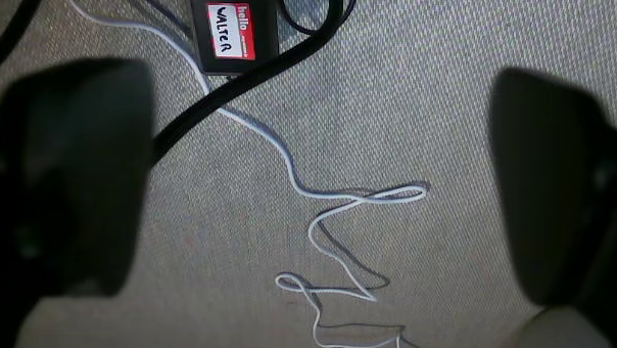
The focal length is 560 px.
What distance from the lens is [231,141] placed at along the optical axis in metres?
0.43

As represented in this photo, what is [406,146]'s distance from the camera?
0.43 metres

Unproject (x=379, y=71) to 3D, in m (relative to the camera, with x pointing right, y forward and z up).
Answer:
(0.049, 0.381, 0.071)

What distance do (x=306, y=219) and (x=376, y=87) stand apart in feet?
0.47

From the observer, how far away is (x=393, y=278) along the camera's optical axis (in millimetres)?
536

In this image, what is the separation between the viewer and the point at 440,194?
46.0cm

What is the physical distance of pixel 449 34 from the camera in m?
0.36

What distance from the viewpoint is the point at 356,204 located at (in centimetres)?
46.8

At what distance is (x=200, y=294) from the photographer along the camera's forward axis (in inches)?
22.01

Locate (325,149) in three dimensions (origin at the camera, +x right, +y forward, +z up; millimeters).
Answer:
(13, 432, 19)

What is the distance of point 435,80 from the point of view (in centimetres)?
38.5

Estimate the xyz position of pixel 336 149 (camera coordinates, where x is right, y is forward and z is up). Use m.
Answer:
(0.022, 0.431, 0.019)

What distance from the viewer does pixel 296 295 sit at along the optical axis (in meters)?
0.56
